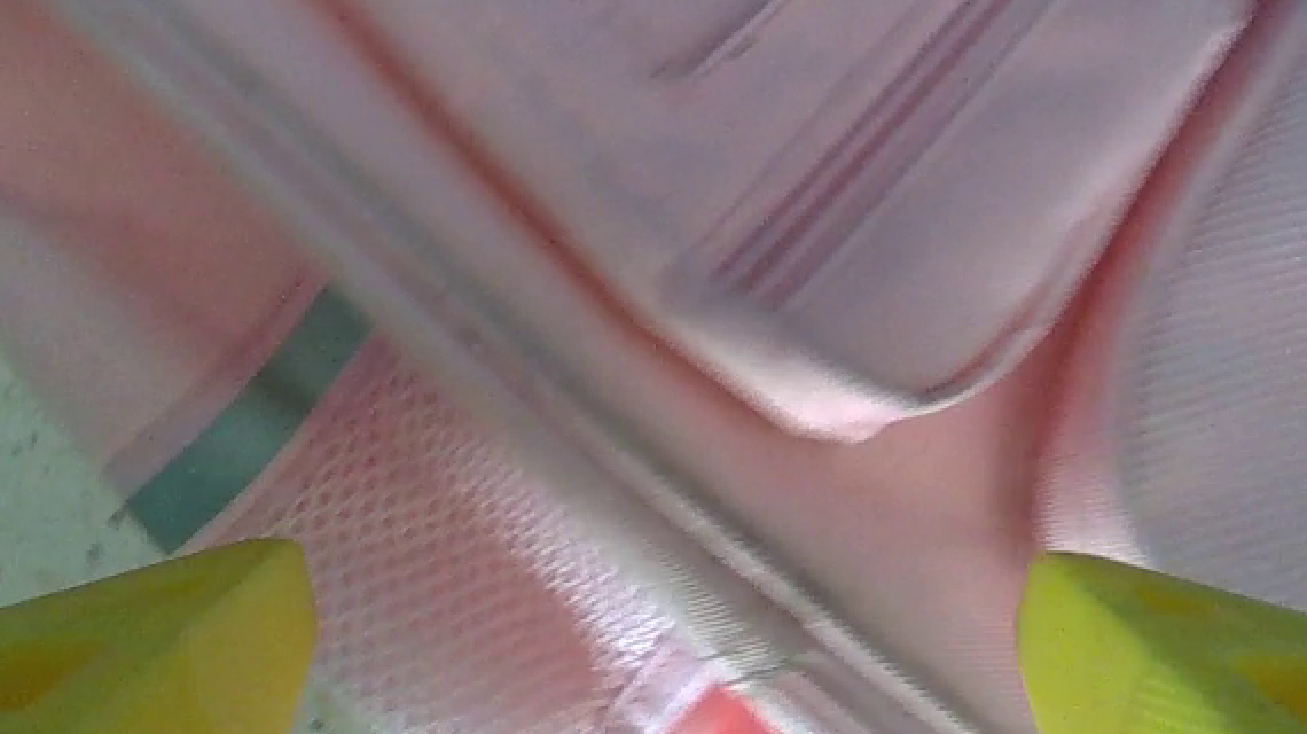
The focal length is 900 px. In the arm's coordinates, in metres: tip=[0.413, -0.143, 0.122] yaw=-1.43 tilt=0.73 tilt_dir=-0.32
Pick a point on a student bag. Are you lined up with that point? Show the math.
Student bag: pixel (606, 65)
Spot straight below the gripper: (587, 558)
Gap right in the image ≈ -0.004 m
Gap up in the image ≈ 0.062 m
Image right, in the arm's axes = (cos(yaw), sin(yaw)) = (cos(-1.43), sin(-1.43)) = (0.140, -0.990)
Image up, in the arm's axes = (-sin(yaw), cos(yaw)) = (0.990, 0.140)
Move = gap right × image right + gap up × image up = -0.004 × (0.140, -0.990) + 0.062 × (0.990, 0.140) = (0.061, 0.013) m
New position = tip + move = (0.413, -0.143) + (0.061, 0.013) = (0.474, -0.130) m
Distance to move = √(0.061² + 0.013²) = 0.062 m
Lined up (within 0.02 m)? 0.062 ≥ 0.02, so no
